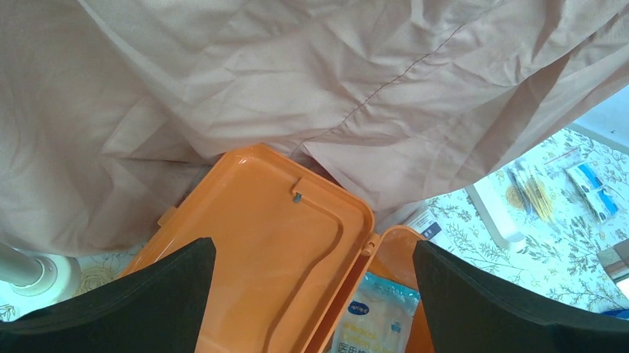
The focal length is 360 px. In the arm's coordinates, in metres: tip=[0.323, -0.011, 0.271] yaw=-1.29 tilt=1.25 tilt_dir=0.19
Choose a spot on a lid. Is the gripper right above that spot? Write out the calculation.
Lid: pixel (286, 223)
Spot straight below the gripper: (265, 293)
Gap right in the picture ≈ 0.016 m
Gap up in the picture ≈ 0.065 m
Picture right, in the arm's axes = (cos(yaw), sin(yaw)) = (cos(-1.29), sin(-1.29)) = (0.277, -0.961)
Picture up, in the arm's axes = (-sin(yaw), cos(yaw)) = (0.961, 0.277)
Move = gap right × picture right + gap up × picture up = 0.016 × (0.277, -0.961) + 0.065 × (0.961, 0.277) = (0.067, 0.003) m
New position = tip + move = (0.323, -0.011) + (0.067, 0.003) = (0.390, -0.008) m
Distance to move = √(0.067² + 0.003²) = 0.067 m
Lined up (within 0.02 m)? 0.067 ≥ 0.02, so no
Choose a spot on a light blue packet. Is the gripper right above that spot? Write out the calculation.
Light blue packet: pixel (373, 330)
Spot straight below the gripper: (265, 293)
Gap right in the picture ≈ 0.130 m
Gap up in the picture ≈ -0.028 m
Picture right, in the arm's axes = (cos(yaw), sin(yaw)) = (cos(-1.29), sin(-1.29)) = (0.277, -0.961)
Picture up, in the arm's axes = (-sin(yaw), cos(yaw)) = (0.961, 0.277)
Move = gap right × picture right + gap up × picture up = 0.130 × (0.277, -0.961) + (-0.028) × (0.961, 0.277) = (0.009, -0.133) m
New position = tip + move = (0.323, -0.011) + (0.009, -0.133) = (0.332, -0.144) m
Distance to move = √(0.009² + (-0.133)²) = 0.133 m
Lined up (within 0.02 m)? 0.133 ≥ 0.02, so no
